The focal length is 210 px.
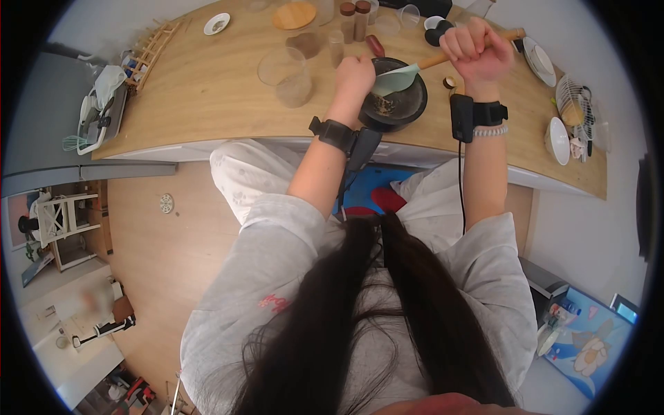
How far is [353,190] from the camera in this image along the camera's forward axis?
102.1 centimetres

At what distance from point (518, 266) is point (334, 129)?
1.073 ft

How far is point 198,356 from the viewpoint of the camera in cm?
13.0

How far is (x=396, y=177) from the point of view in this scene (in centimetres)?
105.1

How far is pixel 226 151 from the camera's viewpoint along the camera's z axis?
1.413 ft

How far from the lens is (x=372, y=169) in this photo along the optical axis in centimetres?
100.7

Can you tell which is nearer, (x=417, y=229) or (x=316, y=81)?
(x=316, y=81)

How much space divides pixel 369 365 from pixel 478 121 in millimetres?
327

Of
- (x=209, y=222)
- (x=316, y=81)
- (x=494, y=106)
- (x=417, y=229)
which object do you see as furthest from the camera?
(x=209, y=222)

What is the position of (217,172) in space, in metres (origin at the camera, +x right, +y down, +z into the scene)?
(-0.250, -0.083, 0.433)

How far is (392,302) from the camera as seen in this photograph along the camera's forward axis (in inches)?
9.63

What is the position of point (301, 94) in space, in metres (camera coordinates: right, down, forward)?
(-0.054, -0.234, 0.391)

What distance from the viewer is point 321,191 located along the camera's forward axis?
31.3 cm

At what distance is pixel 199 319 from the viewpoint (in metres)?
0.17

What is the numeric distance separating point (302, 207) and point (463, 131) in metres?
0.26

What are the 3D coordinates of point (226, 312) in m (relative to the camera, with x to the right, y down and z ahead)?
(-0.099, 0.101, 0.174)

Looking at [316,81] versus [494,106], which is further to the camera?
[316,81]

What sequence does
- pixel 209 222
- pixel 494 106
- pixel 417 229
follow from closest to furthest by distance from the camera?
pixel 494 106 < pixel 417 229 < pixel 209 222

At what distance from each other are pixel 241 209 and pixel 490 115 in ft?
1.59

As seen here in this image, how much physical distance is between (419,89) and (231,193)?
432 mm

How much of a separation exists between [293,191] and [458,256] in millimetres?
282

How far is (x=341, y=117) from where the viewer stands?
11.33 inches
